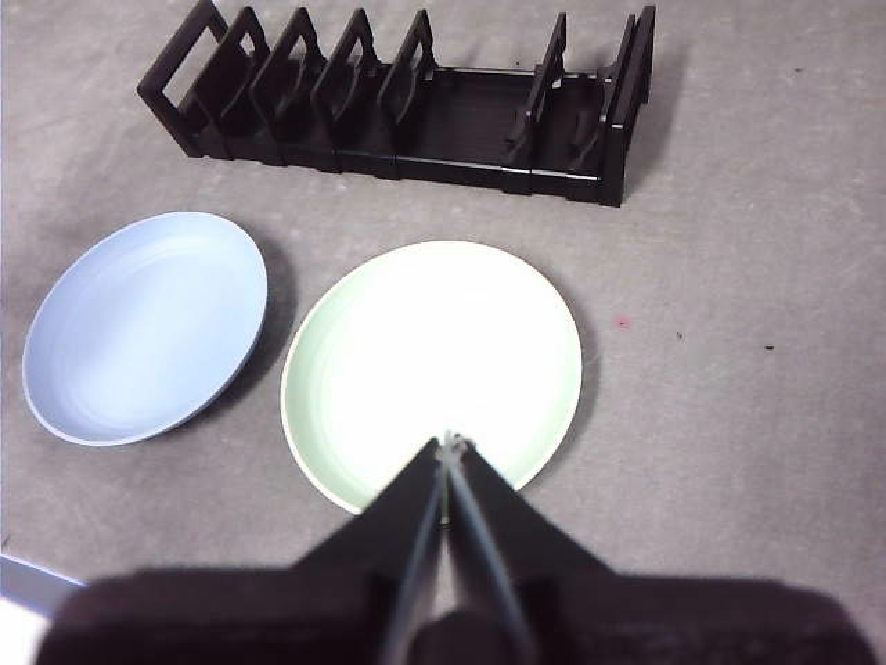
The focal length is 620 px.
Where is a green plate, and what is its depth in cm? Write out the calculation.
Location: (432, 367)
Edge pixels: (280, 394), (580, 349)
Apparent span = √((580 − 280)² + (394 − 349)²) = 303 px
Real span ≈ 20.4 cm
Distance = focal length × real span / apparent span = 620 × 20.4 / 303 = 41.7 cm
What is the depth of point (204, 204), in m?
0.55
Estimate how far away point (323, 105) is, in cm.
48.6
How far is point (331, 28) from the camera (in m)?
0.63
